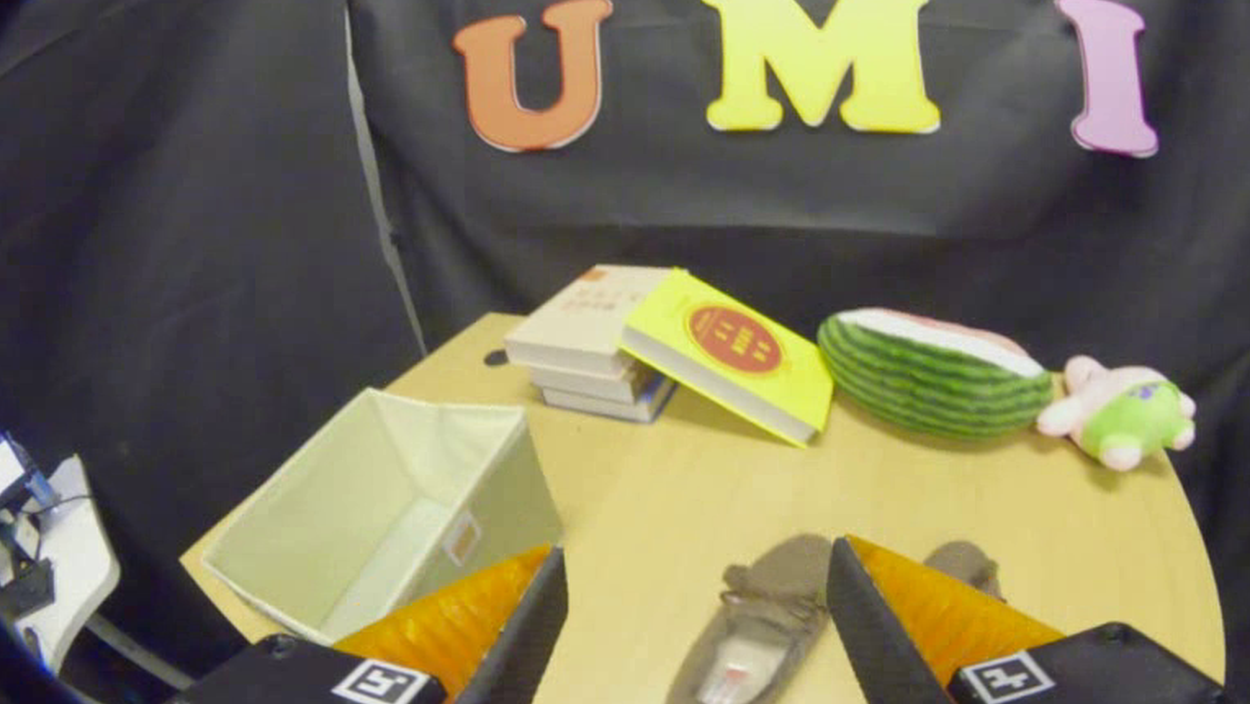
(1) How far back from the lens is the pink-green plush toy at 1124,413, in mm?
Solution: 420 mm
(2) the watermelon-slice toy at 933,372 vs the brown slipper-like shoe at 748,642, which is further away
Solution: The watermelon-slice toy
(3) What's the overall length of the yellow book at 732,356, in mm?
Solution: 271 mm
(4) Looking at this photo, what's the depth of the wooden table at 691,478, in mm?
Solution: 575 mm
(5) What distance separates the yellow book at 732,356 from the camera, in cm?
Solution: 62.6 cm
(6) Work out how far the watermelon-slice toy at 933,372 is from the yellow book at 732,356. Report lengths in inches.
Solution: 9.3 in
